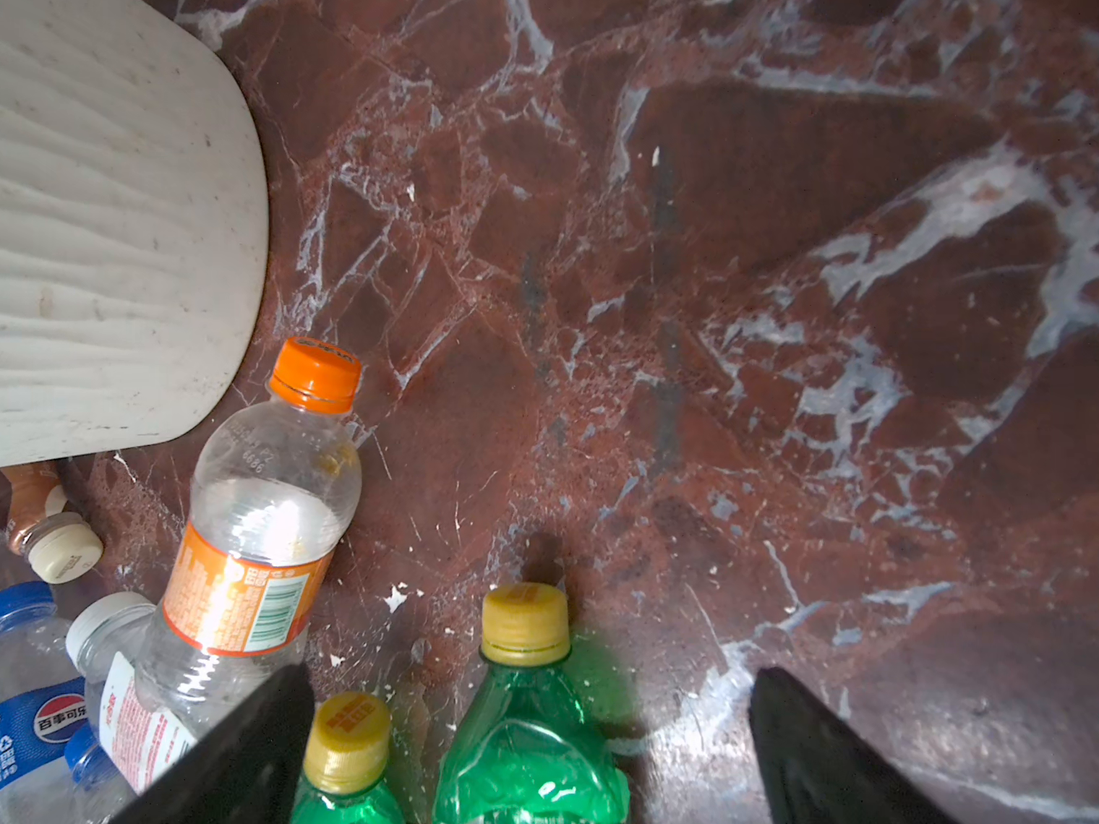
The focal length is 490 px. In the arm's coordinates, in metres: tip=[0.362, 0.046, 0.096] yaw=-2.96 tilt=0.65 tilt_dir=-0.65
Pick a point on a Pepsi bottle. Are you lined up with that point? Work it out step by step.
Pepsi bottle: at (29, 687)
Where the gripper would land if it went straight down: (630, 562)
Gap right in the picture ≈ -0.350 m
Gap up in the picture ≈ -0.102 m
Picture right, in the arm's axes = (cos(yaw), sin(yaw)) = (cos(-2.96), sin(-2.96)) = (-0.984, -0.181)
Picture up, in the arm's axes = (-sin(yaw), cos(yaw)) = (0.181, -0.984)
Move = gap right * picture right + gap up * picture up = -0.350 * (-0.984, -0.181) + (-0.102) * (0.181, -0.984) = (0.326, 0.164) m
Target = tip + move = (0.362, 0.046) + (0.326, 0.164) = (0.688, 0.210) m
Distance to move = sqrt(0.326^2 + 0.164^2) = 0.365 m
Lined up (within 0.02 m)? 0.365 >= 0.02, so no
